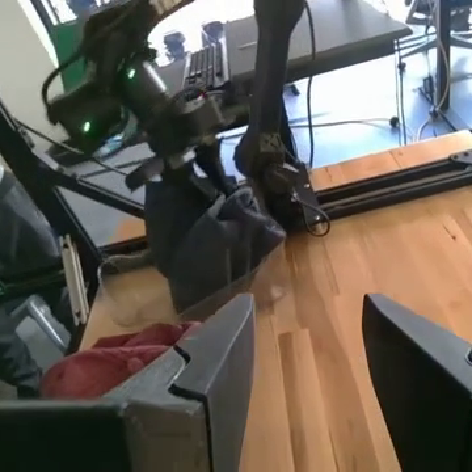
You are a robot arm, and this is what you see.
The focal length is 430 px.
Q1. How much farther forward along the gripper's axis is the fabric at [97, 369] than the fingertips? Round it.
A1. It's 26 cm.

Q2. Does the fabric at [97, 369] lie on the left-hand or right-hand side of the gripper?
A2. Left, as far as I can tell.

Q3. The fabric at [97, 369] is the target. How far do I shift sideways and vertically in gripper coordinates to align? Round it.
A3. Move 19 cm to the left and 22 cm down.

